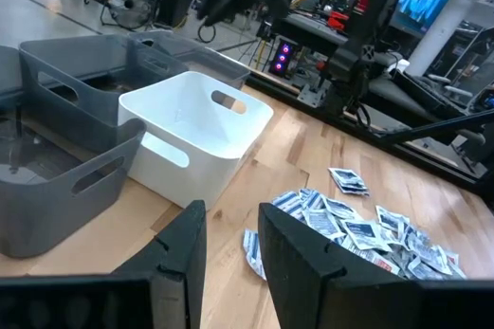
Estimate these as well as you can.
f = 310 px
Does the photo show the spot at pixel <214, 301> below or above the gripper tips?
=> Below.
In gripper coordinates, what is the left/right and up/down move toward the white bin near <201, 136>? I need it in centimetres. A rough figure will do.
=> Left by 2 centimetres and down by 8 centimetres.
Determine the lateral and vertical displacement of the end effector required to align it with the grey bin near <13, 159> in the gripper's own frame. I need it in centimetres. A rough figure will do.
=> Left by 22 centimetres and down by 6 centimetres.
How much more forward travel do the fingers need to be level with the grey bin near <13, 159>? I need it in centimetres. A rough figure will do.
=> 22 centimetres.
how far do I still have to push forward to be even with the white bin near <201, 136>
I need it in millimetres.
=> 365 millimetres.
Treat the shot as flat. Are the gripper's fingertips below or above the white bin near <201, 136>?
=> Below.
